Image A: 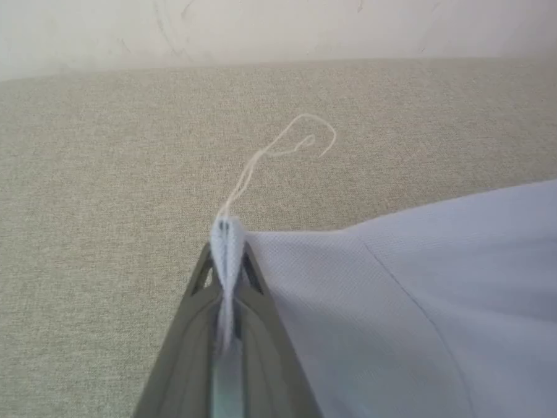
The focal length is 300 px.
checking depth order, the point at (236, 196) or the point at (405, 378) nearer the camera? point at (405, 378)
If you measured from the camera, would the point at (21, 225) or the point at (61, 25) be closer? point at (21, 225)
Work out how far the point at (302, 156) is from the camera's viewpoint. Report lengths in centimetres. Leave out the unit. 23.3
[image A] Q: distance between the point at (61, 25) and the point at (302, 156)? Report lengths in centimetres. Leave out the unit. 39.1
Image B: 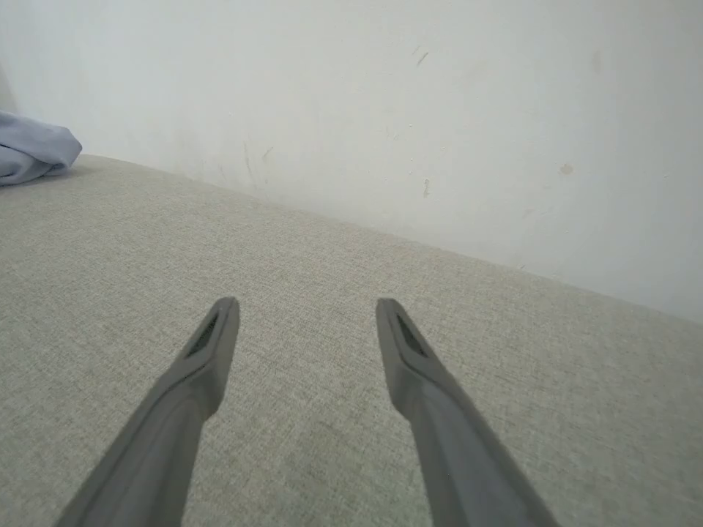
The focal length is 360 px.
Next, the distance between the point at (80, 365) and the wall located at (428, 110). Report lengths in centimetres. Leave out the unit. 37.2
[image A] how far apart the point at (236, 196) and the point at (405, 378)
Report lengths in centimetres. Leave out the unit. 13.5
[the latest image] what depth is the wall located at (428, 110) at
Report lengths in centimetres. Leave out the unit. 38.4
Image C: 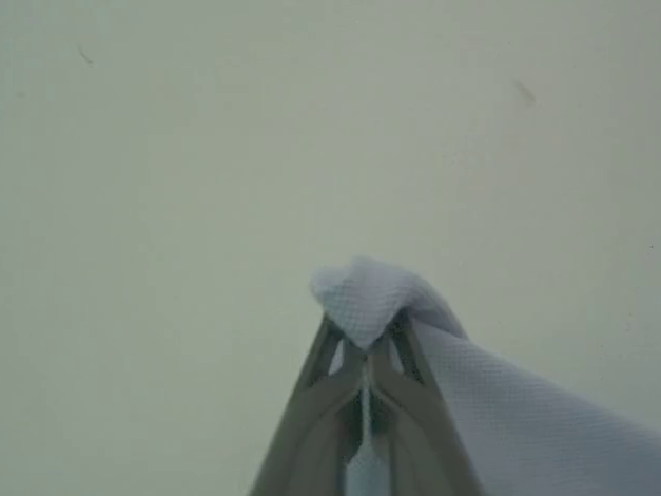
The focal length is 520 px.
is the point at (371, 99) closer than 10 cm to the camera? no
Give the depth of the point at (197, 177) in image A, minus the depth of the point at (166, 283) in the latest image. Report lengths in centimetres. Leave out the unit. -5.8
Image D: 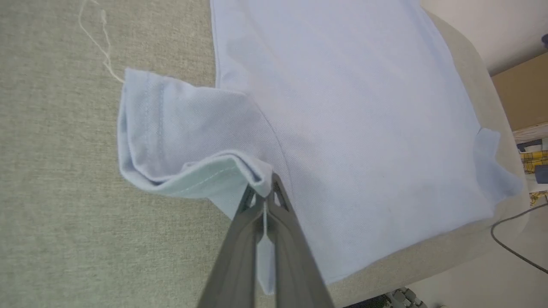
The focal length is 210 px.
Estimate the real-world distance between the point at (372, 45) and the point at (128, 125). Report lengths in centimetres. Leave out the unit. 26.2
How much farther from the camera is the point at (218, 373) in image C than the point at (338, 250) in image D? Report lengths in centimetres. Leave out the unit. 10.4
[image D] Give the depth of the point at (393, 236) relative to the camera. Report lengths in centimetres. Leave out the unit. 19.6
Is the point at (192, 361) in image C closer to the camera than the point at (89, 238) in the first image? no
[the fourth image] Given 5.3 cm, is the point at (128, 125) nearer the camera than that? no
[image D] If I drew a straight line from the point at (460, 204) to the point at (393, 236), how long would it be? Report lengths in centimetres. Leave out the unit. 13.1
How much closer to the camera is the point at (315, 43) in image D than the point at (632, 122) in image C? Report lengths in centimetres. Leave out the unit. 3.9
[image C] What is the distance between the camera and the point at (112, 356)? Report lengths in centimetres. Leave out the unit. 27.6
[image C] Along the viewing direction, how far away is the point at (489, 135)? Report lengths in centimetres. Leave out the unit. 25.1
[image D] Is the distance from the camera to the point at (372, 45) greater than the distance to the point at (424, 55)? no
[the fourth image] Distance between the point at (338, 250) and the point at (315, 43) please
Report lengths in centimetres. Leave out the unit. 18.8
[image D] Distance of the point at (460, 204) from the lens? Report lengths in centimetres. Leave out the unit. 25.1
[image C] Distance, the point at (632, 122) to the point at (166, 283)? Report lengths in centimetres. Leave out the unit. 24.5
